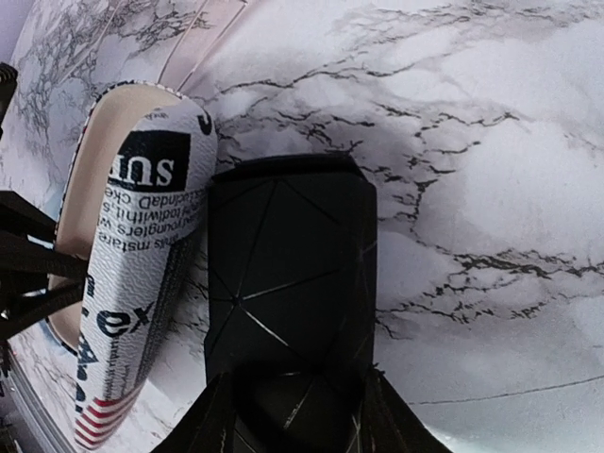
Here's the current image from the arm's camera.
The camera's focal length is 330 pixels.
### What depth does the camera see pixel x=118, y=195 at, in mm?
75 millimetres.

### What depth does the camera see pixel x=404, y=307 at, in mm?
104 millimetres.

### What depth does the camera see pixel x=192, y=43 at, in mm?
152 millimetres.

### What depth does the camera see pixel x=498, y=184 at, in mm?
91 millimetres.

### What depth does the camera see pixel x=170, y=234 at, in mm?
89 millimetres.

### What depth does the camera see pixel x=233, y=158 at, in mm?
135 millimetres.

